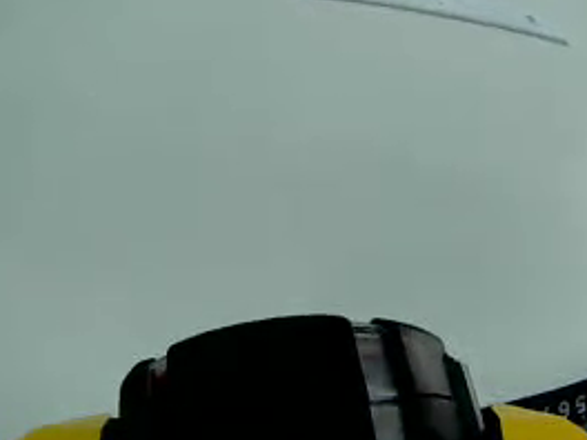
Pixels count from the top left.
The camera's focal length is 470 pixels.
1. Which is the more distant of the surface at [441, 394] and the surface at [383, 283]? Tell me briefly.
The surface at [383, 283].
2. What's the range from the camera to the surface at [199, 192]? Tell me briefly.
Looks like 211mm.
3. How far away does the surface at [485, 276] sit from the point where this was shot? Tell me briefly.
204mm or so.
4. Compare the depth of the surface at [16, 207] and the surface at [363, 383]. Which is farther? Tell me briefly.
The surface at [16, 207] lies farther out.
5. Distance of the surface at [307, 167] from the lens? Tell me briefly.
The camera is 231mm from the surface at [307, 167].
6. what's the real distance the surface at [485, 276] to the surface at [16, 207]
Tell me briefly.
Straight line: 216mm.
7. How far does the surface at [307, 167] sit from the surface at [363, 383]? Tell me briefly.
Best guess: 160mm.
